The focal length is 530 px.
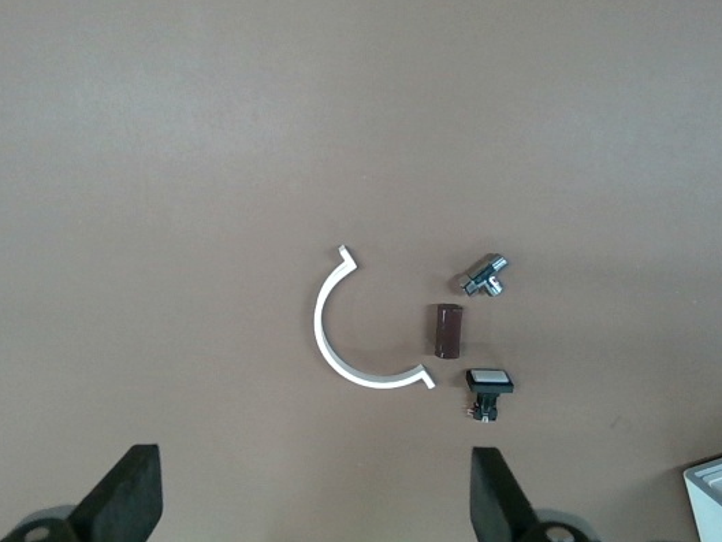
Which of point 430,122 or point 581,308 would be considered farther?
point 581,308

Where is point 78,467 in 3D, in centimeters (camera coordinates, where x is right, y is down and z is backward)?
(-36.2, 25.1, -66.3)

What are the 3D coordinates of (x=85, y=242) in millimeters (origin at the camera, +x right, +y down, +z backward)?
(-324, -33, -613)

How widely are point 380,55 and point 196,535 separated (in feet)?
2.100

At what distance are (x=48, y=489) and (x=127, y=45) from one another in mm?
557

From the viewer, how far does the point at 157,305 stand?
0.629 meters

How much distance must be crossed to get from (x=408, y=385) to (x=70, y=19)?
0.566m

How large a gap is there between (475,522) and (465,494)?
589 mm

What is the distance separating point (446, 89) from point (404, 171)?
101 mm

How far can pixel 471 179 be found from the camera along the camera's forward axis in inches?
24.12

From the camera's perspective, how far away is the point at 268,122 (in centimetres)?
59.4

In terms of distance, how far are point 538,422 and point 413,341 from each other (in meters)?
0.192

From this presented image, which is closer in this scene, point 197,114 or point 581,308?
point 197,114

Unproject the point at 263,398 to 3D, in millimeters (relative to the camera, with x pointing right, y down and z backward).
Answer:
(-122, 159, -653)

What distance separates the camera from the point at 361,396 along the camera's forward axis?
0.655 metres

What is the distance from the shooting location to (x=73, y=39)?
573 mm

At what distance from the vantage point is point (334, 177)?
23.92 inches

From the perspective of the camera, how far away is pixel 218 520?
26.83 inches

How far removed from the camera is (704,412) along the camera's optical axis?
0.674m

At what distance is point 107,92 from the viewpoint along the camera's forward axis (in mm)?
584

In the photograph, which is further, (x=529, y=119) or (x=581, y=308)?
(x=581, y=308)
